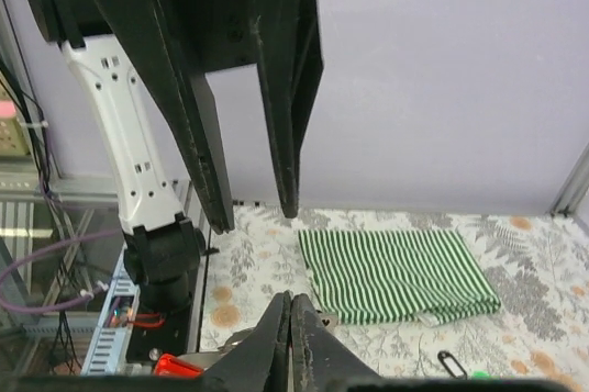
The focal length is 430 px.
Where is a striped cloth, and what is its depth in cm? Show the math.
Location: (373, 277)
Edges: (311, 277), (484, 277)
Span in pixels = 484 - 311 = 173 px
True span ~ 27.0 cm
Depth = focal length * true span / span in pixels = 430 * 27.0 / 173 = 67.1 cm
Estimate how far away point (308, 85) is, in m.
0.179
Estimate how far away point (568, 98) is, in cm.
75.2
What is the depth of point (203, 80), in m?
0.166
